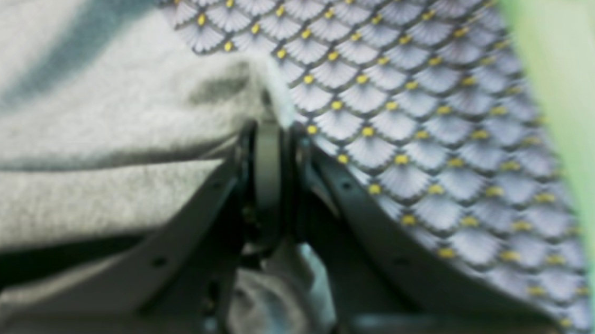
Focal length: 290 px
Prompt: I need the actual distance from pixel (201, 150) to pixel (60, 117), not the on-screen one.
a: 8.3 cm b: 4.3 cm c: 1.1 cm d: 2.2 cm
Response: a

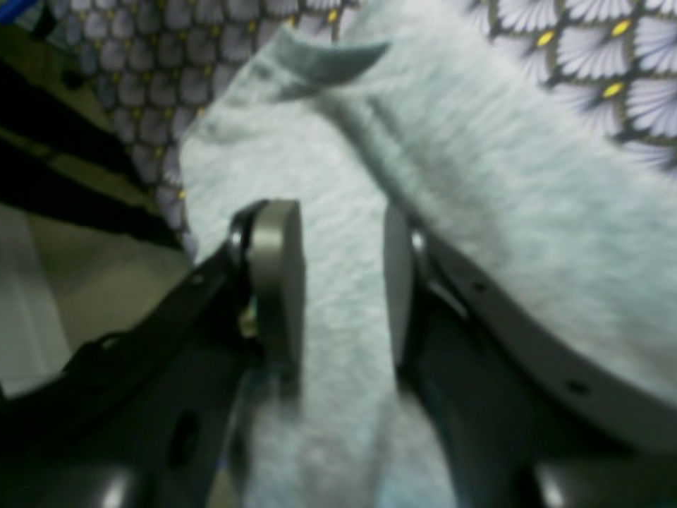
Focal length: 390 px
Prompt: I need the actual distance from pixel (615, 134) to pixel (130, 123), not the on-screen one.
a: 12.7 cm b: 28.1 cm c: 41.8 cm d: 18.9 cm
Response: b

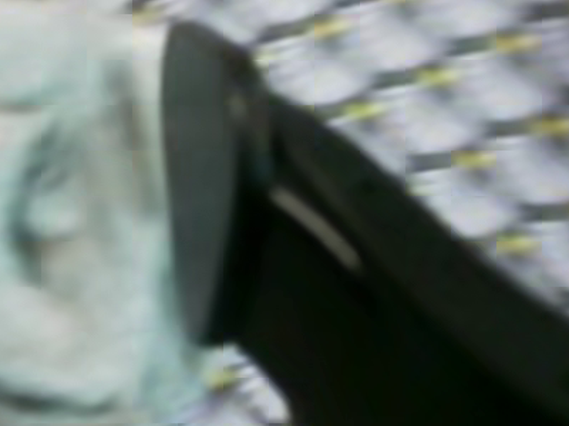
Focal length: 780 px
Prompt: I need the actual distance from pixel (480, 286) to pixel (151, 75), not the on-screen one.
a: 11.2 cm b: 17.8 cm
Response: b

